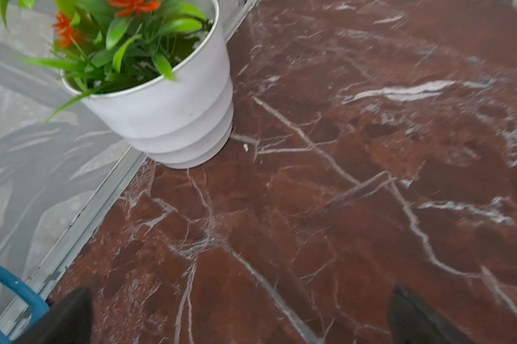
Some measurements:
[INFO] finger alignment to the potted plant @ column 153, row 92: left: 6 centimetres / up: 2 centimetres
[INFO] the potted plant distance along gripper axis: 12 centimetres
